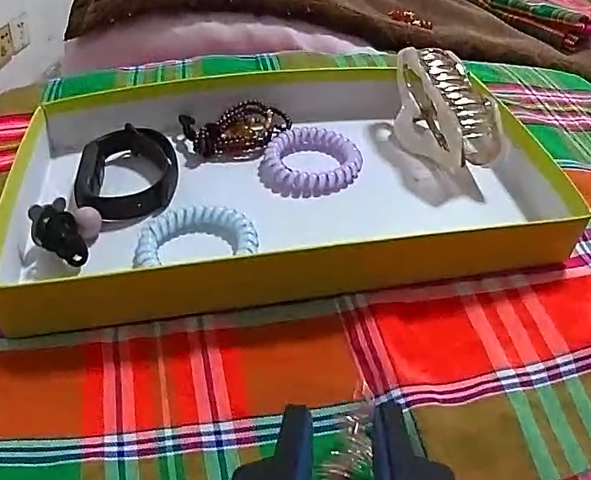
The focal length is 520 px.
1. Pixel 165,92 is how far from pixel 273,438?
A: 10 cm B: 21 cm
B: 21 cm
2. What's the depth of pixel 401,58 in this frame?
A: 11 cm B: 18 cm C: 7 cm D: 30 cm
D: 30 cm
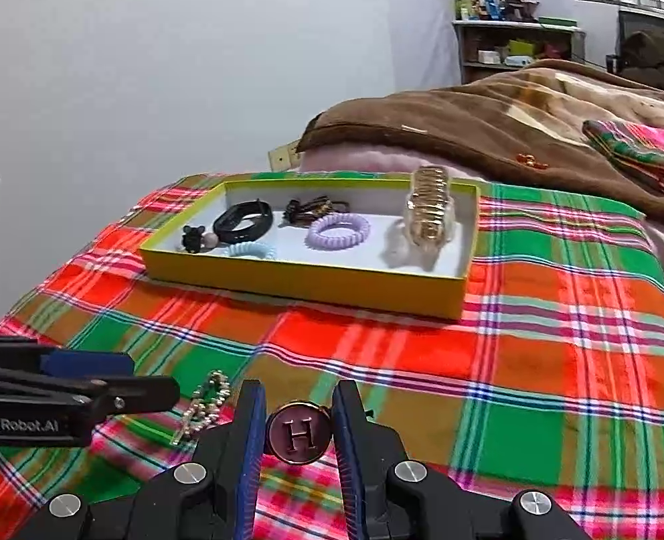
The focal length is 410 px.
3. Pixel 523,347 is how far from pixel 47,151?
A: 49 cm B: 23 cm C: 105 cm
C: 105 cm
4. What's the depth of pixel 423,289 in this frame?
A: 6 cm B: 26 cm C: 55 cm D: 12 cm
B: 26 cm
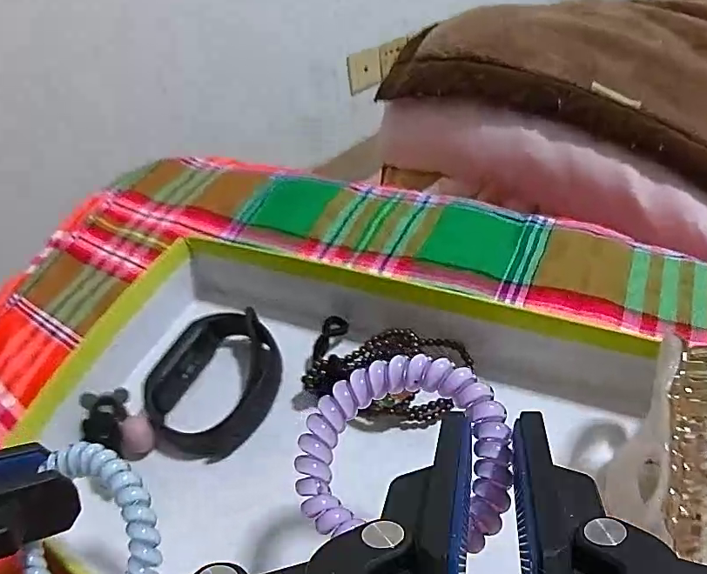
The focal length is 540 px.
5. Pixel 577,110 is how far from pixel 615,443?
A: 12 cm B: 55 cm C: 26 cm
C: 26 cm
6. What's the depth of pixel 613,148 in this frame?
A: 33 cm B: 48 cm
A: 33 cm
